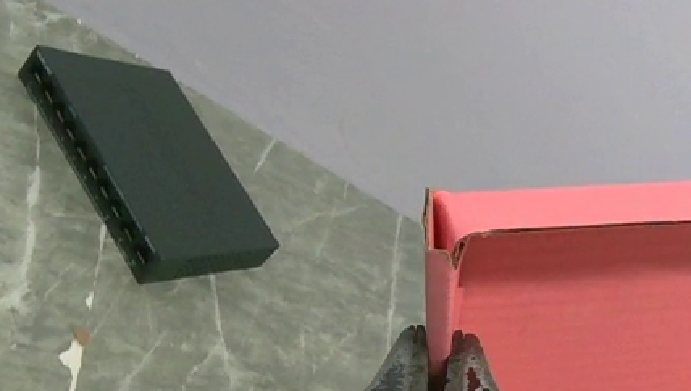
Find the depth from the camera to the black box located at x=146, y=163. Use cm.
45.8 cm

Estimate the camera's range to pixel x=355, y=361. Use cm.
50.1 cm

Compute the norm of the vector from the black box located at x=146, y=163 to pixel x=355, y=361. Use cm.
19.1 cm

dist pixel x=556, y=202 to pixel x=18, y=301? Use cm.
31.1 cm

